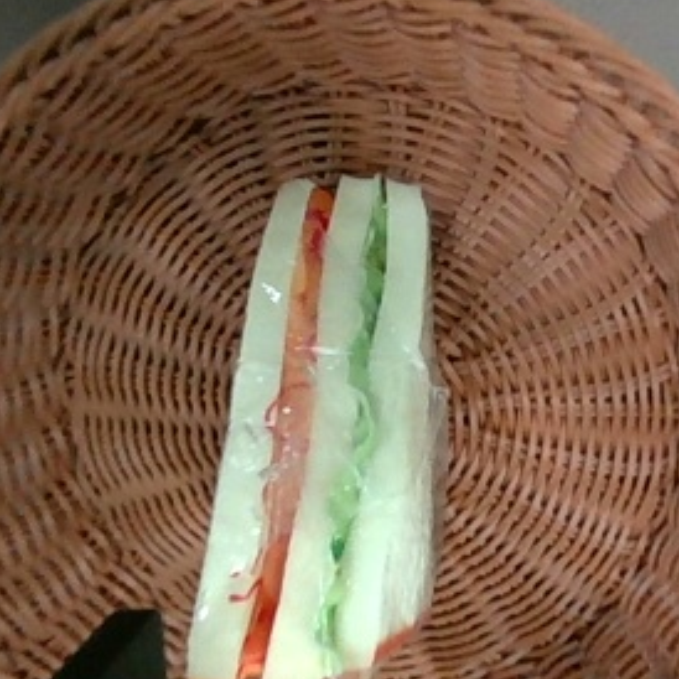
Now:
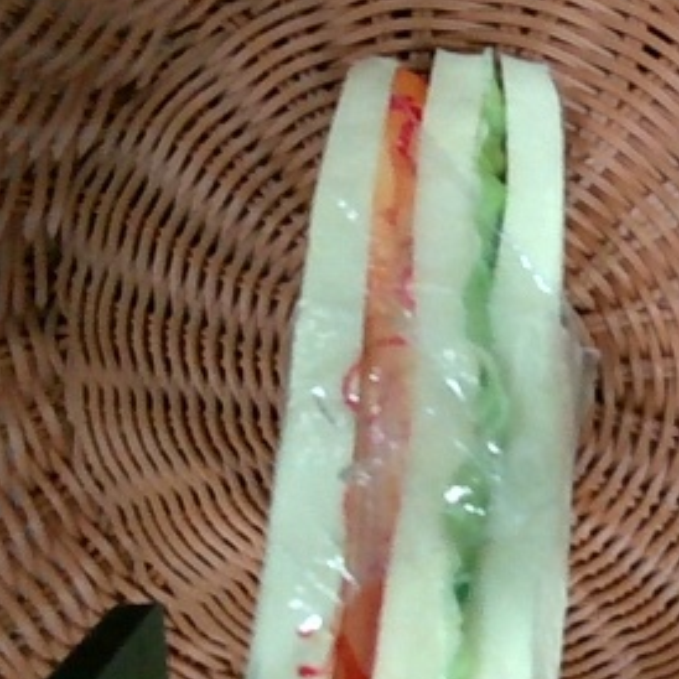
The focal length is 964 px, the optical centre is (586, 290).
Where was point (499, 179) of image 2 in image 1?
[380, 271]
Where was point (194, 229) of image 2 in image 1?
[169, 298]
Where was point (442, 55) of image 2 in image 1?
[345, 179]
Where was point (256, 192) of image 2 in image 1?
[214, 272]
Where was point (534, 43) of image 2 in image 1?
[415, 164]
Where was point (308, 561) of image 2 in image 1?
[238, 529]
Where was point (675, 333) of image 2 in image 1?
[520, 375]
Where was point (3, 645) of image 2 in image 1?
[25, 610]
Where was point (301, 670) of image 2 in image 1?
[231, 597]
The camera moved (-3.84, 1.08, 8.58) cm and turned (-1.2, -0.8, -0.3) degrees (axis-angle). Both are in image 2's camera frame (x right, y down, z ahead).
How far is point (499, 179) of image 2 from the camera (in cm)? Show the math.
Match in image 1: (380, 271)
Lens distortion: small
With the camera's turn undone = (380, 271) rotated by (1.2, 0.8, 0.3) degrees = (394, 250)
Disparity in x = 394 − 499 = -105 px
Pixels from centre = 394 − 586 = -192 px
Depth = (focal length × move right − pixels from centre × move ahead) / disparity = (964 × (-3.84) − (-192) × 8.58) / (-105) = (-3701.76 − (-1647.36)) / (-105) = -2054.4 / (-105) = 19.6 cm
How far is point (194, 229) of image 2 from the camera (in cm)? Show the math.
Match in image 1: (169, 298)
Lens distortion: small
With the camera's turn undone = (169, 298) rotated by (1.2, 0.8, 0.3) degrees = (185, 276)
Disparity in y = 276 − 229 = 47 px
Pixels from centre = 276 − 290 = -14 px
Depth = (focal length × move down − pixels from centre × move ahead) / disparity = (964 × 1.08 − (-14) × 8.58) / 47 = (1041.12 − (-120.12)) / 47 = 1161.24 / 47 = 24.7 cm
